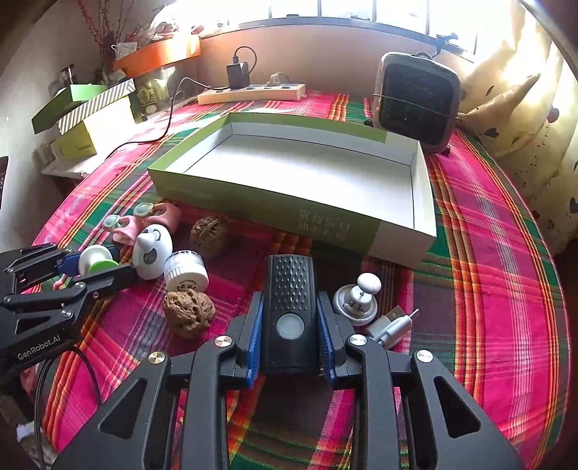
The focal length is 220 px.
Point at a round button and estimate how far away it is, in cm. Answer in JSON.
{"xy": [289, 325], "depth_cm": 9.9}
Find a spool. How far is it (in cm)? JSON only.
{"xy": [185, 271], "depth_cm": 11.4}
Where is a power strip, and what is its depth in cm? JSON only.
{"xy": [285, 92], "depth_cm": 38.5}
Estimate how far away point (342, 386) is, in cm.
6.5
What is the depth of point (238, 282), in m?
0.14
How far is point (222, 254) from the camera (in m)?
0.15
